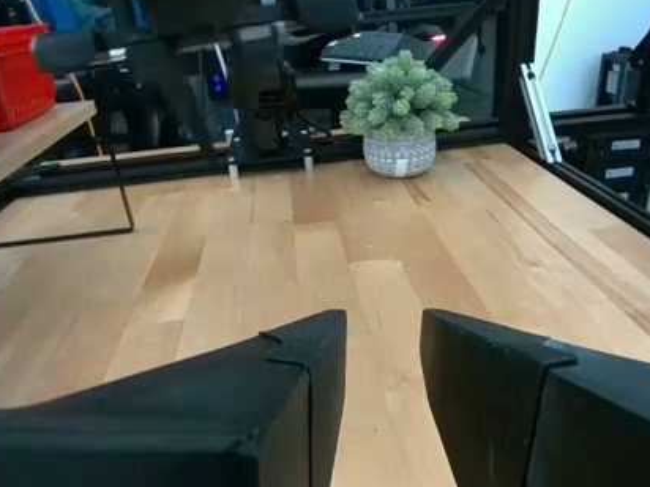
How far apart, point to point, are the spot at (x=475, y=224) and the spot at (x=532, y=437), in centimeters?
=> about 46.3 cm
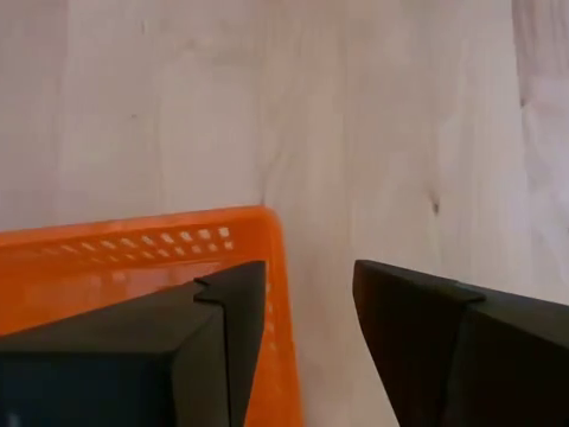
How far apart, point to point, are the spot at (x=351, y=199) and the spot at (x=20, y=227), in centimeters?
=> about 15.4 cm
